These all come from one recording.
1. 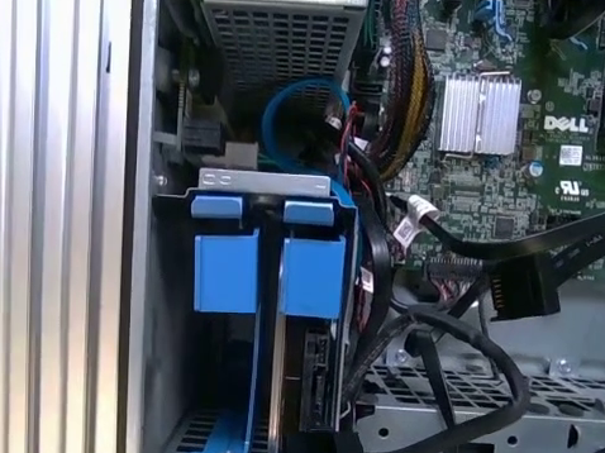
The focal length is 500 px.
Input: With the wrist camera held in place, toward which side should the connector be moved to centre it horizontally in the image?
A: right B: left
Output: B
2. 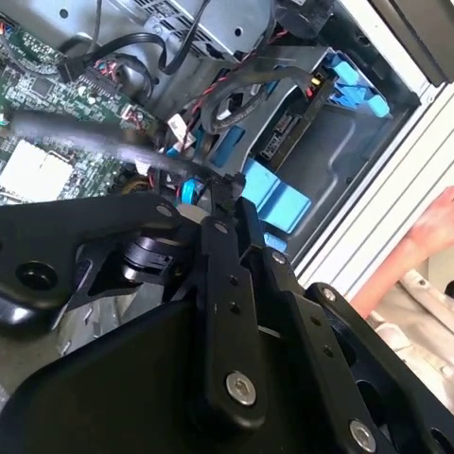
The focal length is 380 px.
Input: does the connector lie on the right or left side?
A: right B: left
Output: B
